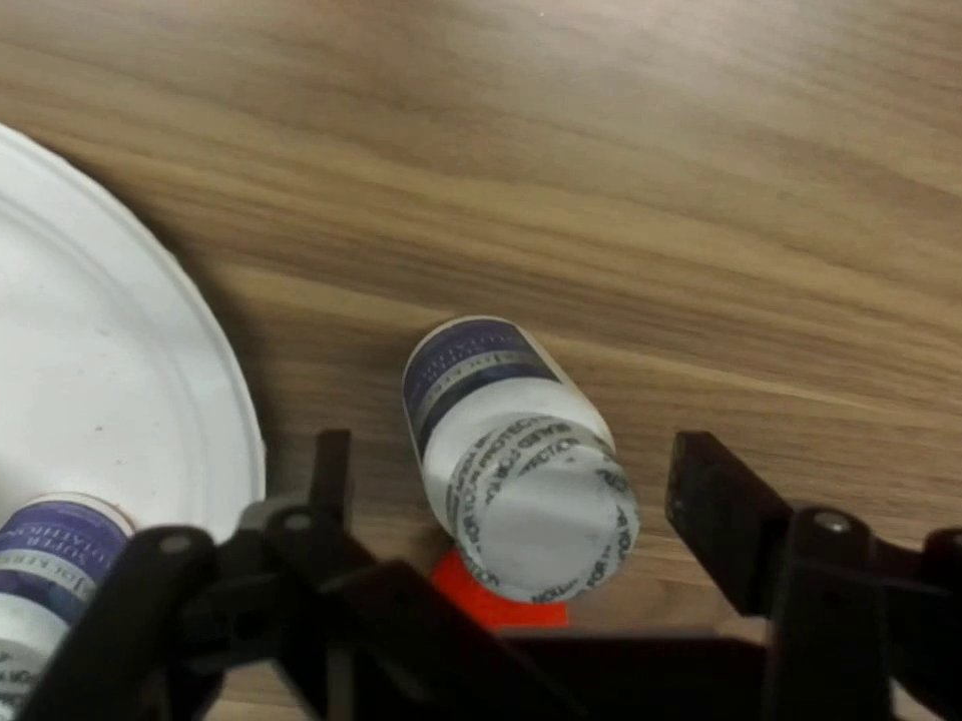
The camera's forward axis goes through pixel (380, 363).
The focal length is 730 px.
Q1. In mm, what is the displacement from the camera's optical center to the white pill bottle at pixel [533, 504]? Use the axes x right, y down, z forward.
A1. 32, 29, 152

